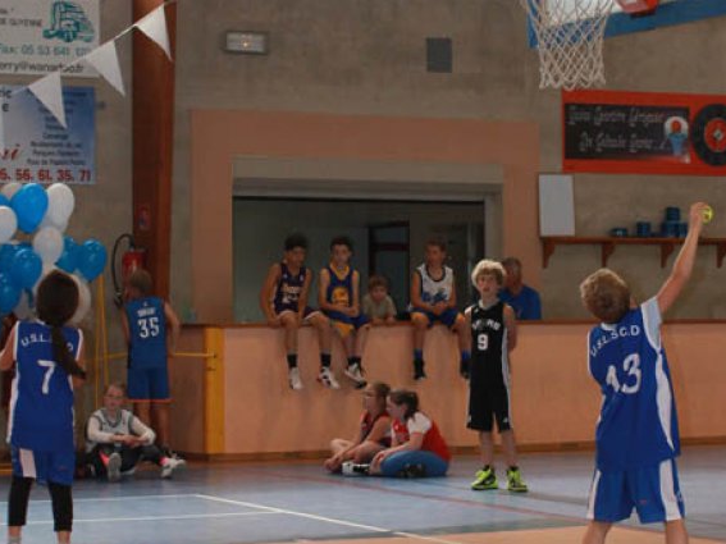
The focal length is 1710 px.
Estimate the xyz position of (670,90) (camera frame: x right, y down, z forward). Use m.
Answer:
(3.95, -2.34, 21.87)

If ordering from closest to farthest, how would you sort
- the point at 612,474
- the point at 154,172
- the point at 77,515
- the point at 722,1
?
the point at 612,474 < the point at 77,515 < the point at 722,1 < the point at 154,172

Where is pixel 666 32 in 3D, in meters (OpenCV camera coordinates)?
(3.89, -3.07, 21.78)

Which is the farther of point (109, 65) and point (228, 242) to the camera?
point (228, 242)

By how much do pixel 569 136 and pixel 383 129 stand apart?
255 cm

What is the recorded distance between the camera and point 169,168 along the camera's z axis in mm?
18517

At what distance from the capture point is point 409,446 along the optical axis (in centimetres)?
1578

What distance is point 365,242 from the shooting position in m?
22.3

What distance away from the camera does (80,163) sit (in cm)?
1887

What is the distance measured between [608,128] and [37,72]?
285 inches

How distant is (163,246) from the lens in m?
18.4

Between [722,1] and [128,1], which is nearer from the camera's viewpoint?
[722,1]

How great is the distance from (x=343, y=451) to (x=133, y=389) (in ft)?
8.03

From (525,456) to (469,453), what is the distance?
634 millimetres

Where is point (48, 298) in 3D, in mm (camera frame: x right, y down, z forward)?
(-1732, 148, 9442)

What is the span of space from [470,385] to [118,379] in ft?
18.3

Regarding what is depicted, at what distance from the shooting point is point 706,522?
12.1 m

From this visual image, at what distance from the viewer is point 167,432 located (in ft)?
57.3

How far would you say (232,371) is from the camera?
17.8 m

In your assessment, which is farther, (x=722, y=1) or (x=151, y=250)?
(x=151, y=250)

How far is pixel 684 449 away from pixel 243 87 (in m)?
6.46

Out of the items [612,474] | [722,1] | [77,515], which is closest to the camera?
[612,474]

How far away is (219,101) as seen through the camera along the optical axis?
19521 millimetres
